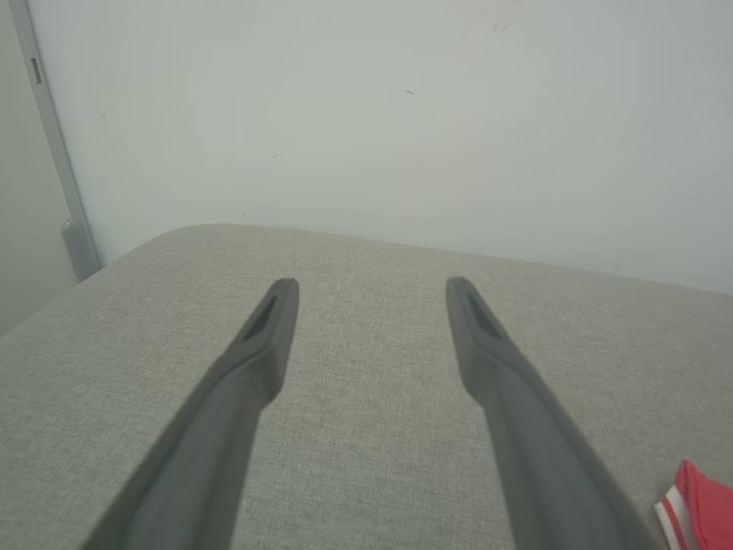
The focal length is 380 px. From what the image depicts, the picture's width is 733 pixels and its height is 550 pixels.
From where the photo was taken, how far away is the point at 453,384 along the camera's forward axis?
0.26 metres

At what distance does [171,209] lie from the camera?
2.334ft

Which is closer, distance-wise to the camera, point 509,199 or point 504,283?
point 504,283

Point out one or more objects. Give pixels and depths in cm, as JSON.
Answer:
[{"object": "garment", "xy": [722, 519], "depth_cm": 17.3}]

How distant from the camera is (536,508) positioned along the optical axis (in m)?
0.06

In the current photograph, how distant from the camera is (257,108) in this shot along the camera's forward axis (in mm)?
577

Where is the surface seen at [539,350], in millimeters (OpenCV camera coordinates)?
(137, 59, 292)

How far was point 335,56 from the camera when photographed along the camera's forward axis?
515 mm

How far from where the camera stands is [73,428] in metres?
0.23

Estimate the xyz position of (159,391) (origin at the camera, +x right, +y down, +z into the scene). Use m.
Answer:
(-0.133, 0.075, 0.249)

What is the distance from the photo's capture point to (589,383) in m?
0.26

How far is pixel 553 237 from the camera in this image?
586 mm

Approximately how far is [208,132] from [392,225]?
0.34 metres

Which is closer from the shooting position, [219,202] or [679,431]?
[679,431]

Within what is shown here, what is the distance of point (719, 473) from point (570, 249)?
435mm

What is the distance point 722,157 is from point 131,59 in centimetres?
88.7

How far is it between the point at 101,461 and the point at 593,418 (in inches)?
11.63
